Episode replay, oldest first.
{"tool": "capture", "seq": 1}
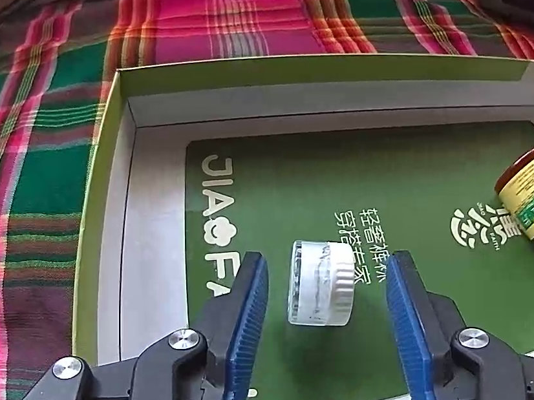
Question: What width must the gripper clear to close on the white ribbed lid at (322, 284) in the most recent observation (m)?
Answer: 0.020

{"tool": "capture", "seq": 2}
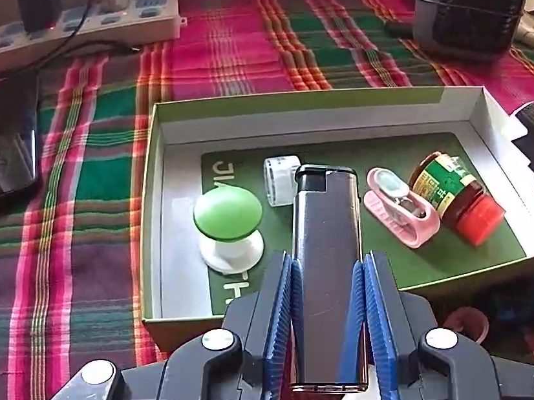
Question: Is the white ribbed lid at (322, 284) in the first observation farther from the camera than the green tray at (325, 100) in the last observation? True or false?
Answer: False

